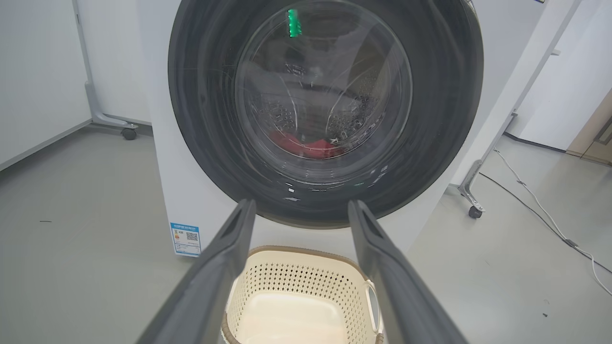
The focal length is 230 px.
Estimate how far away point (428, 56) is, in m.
0.313
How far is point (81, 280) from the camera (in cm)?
48.1
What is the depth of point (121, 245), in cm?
57.1
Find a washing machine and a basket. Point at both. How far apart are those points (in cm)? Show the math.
Washing machine: pixel (313, 93), depth ≈ 41.2 cm
Basket: pixel (298, 301), depth ≈ 53.8 cm
Offset across the image ≈ 43.5 cm
Depth offset = 53.8 − 41.2 = 12.6 cm
Straight-line distance = √(offset across the image² + depth offset²) = √(43.5² + 12.6²) = 45.3 cm
